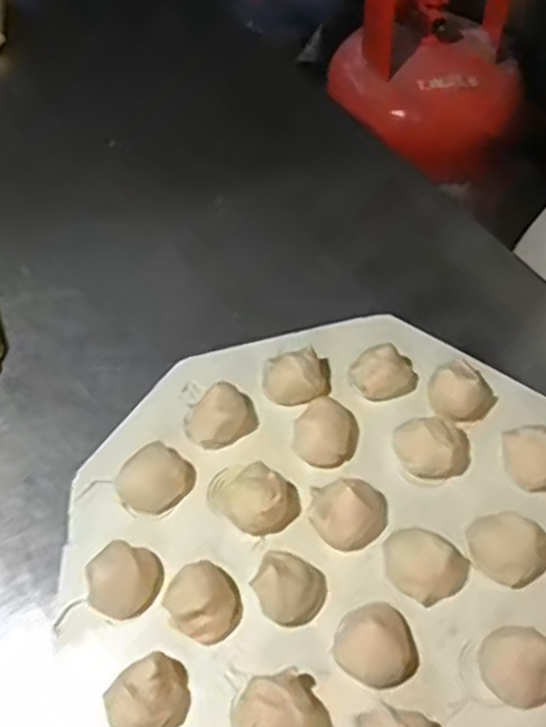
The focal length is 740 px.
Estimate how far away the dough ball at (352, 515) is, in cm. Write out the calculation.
Endpoints: (308, 515), (387, 515)
True size ≈ 5.5 cm
Apparent size = 387 − 308 = 79 px
Depth = focal length × true size ÷ apparent size = 740 × 5.5 ÷ 79 = 51.5 cm
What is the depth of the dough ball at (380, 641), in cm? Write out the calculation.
Endpoints: (376, 602), (376, 689)
True size ≈ 5.5 cm
Apparent size = 689 − 602 = 87 px
Depth = focal length × true size ÷ apparent size = 740 × 5.5 ÷ 87 = 46.8 cm
